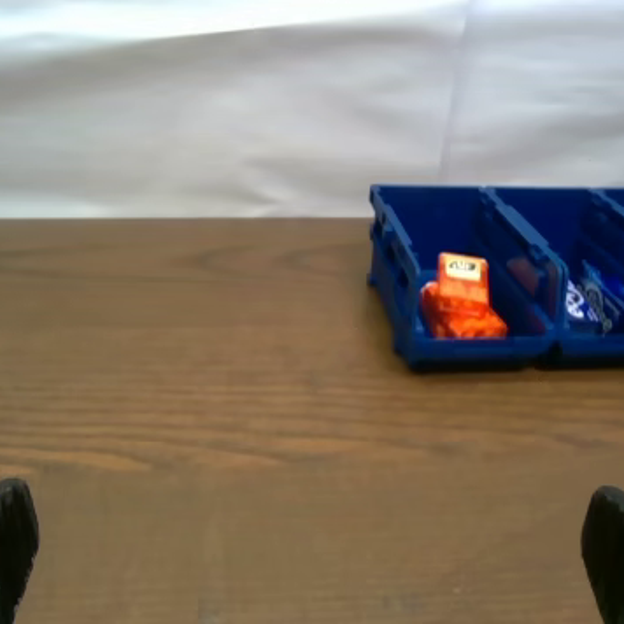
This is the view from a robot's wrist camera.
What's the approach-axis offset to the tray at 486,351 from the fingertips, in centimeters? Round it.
Approx. 26 centimeters.
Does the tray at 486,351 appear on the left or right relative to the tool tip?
Right.
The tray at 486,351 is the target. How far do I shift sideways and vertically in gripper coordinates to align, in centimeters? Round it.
11 centimeters right, then 12 centimeters down.
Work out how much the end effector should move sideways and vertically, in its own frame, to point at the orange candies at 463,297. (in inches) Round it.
4 inches right, then 4 inches down.
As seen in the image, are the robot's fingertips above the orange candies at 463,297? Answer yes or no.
No.
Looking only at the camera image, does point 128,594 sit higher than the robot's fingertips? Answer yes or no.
No.
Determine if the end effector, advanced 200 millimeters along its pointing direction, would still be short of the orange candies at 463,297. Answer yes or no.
Yes.
